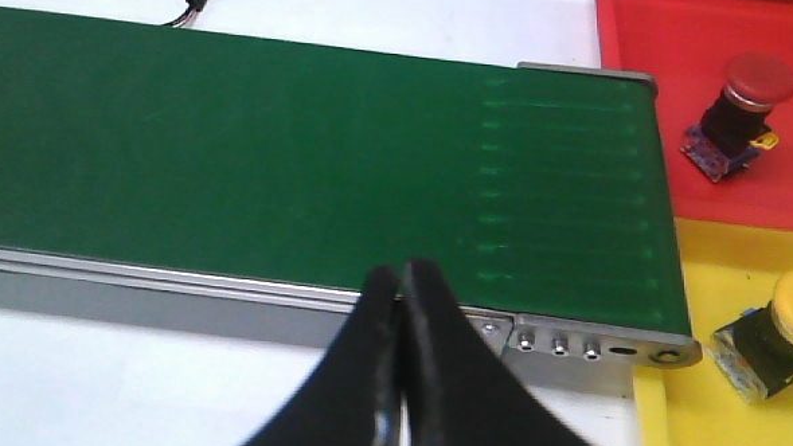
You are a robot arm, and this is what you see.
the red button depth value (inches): 14
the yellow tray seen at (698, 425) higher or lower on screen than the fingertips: lower
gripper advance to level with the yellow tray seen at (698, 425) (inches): 6
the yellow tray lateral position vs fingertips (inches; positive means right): 6
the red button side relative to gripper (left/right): right
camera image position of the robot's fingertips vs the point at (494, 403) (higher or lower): higher
